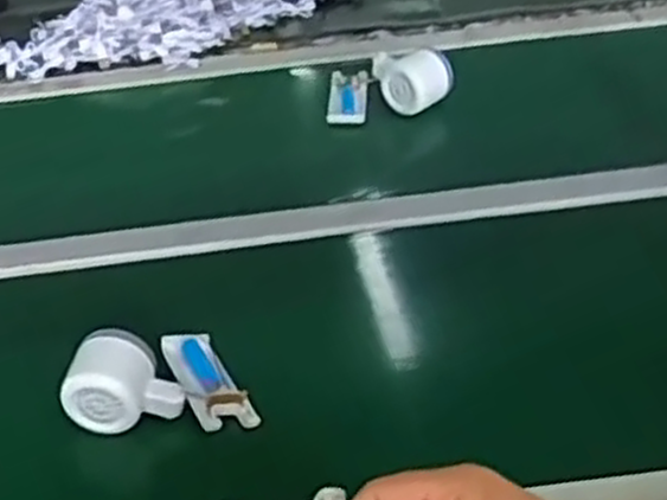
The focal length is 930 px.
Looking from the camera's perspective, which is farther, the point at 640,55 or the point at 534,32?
the point at 640,55

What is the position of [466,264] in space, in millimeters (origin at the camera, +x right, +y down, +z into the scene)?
(173, 21, 1271)

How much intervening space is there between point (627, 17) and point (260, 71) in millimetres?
430

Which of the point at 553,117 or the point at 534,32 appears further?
the point at 553,117

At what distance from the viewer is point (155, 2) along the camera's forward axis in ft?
3.707

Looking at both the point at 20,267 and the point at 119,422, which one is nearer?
the point at 119,422

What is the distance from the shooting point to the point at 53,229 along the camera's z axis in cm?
106.5

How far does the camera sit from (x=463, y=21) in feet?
3.856

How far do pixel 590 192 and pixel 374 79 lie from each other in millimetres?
266

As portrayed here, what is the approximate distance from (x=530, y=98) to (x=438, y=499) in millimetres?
1391

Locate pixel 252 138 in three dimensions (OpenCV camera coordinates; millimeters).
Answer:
(-89, -121, 1013)

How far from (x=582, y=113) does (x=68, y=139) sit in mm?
957

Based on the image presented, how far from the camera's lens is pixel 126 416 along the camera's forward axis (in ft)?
2.069

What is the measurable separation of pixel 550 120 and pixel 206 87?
2.754 ft

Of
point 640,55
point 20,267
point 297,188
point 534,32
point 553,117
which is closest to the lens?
point 20,267

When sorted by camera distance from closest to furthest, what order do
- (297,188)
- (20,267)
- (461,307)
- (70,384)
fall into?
1. (70,384)
2. (20,267)
3. (297,188)
4. (461,307)

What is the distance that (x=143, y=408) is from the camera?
24.97 inches

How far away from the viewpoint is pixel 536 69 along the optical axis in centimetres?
164.7

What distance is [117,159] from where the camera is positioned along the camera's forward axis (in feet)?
3.444

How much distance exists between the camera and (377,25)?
3.937 ft

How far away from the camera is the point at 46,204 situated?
3.481 feet

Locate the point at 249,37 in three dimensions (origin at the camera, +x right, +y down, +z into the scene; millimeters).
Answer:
(-105, -260, 1155)

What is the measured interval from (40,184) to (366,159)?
0.379 m
